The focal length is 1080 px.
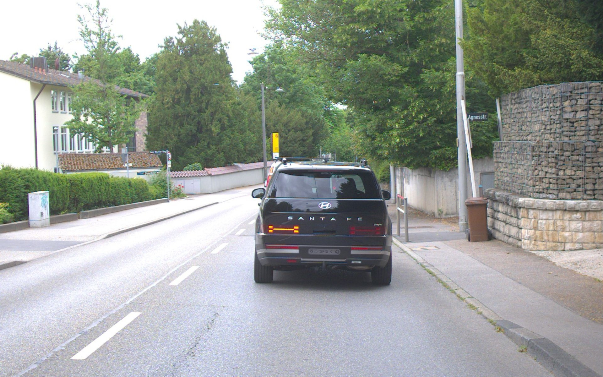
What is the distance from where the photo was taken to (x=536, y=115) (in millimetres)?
20787

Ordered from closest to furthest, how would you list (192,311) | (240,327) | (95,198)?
1. (240,327)
2. (192,311)
3. (95,198)

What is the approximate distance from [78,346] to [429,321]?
3.91 m

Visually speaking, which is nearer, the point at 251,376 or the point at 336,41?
the point at 251,376

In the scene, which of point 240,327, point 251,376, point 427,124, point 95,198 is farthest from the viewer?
point 95,198

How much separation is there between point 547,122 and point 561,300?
7.37 meters

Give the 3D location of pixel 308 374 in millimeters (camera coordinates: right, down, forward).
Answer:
(72, 1479, 8432)

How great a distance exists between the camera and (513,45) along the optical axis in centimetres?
2268

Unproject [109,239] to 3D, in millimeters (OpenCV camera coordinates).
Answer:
(-4921, 1411, 27811)

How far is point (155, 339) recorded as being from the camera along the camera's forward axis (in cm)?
985

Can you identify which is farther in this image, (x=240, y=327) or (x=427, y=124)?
(x=427, y=124)

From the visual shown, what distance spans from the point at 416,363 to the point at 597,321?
124 inches

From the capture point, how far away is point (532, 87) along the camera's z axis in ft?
69.2

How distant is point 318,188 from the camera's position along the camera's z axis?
15.7 m

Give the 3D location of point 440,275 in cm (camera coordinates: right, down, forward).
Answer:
(218, 140, 1669)

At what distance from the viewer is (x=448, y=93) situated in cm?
3282

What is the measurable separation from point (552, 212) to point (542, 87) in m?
3.62

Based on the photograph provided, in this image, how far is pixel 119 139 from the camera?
260ft

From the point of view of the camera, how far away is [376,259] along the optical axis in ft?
45.4

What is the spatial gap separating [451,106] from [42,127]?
1888 inches

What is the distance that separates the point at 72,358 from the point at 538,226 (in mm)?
12117

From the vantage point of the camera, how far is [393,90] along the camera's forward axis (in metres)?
33.2

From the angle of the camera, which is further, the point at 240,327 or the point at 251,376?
the point at 240,327
